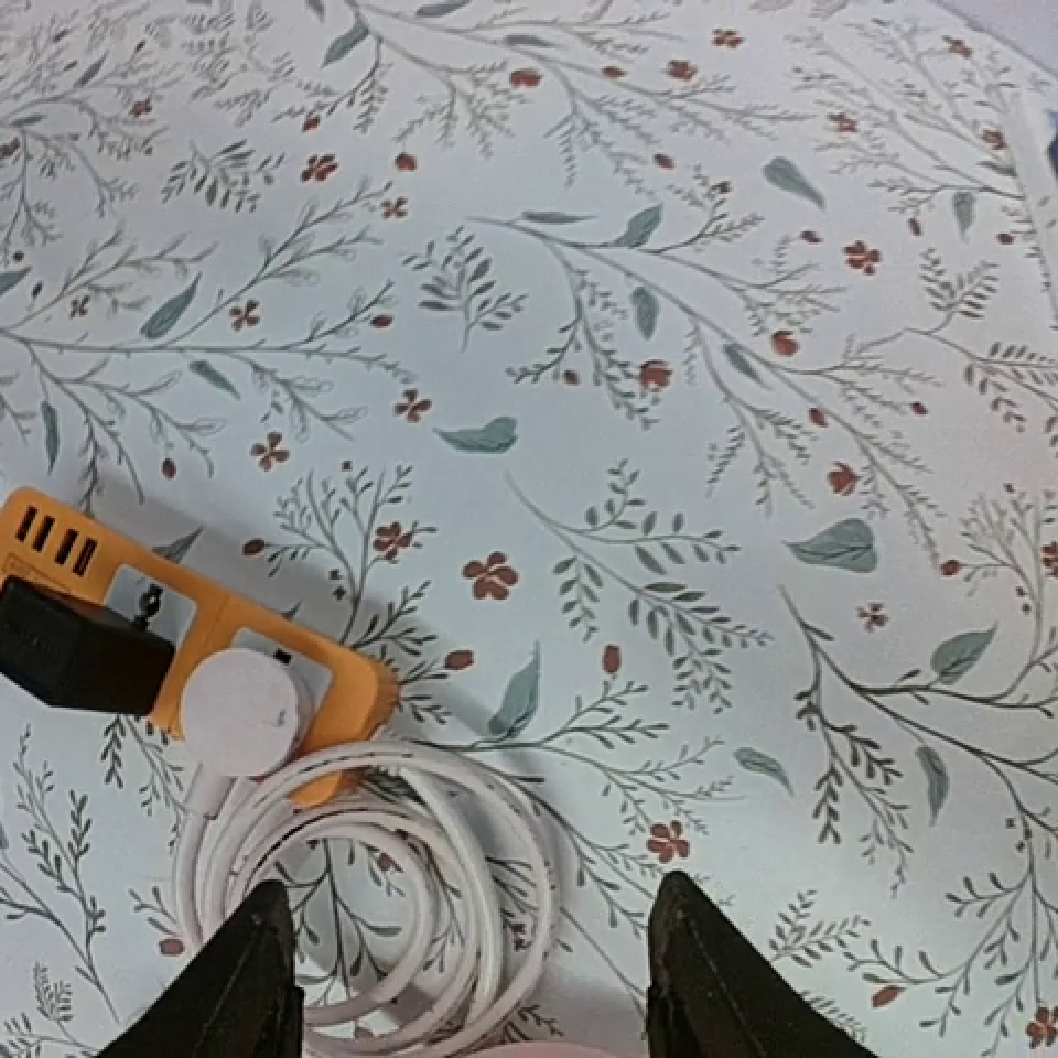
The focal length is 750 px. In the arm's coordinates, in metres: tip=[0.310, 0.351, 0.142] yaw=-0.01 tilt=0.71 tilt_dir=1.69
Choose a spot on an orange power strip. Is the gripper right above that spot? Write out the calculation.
Orange power strip: pixel (49, 545)
Spot straight below the gripper: (515, 813)
Gap right in the image ≈ -0.158 m
Gap up in the image ≈ 0.084 m
Image right, in the arm's axes = (cos(yaw), sin(yaw)) = (cos(-0.01), sin(-0.01)) = (1.000, -0.010)
Image up, in the arm's axes = (-sin(yaw), cos(yaw)) = (0.010, 1.000)
Move = gap right × image right + gap up × image up = -0.158 × (1.000, -0.010) + 0.084 × (0.010, 1.000) = (-0.157, 0.086) m
Goal = tip + move = (0.310, 0.351) + (-0.157, 0.086) = (0.153, 0.437) m
Distance to move = √((-0.157)² + 0.086²) = 0.179 m
Lined up (within 0.02 m)? 0.179 ≥ 0.02, so no
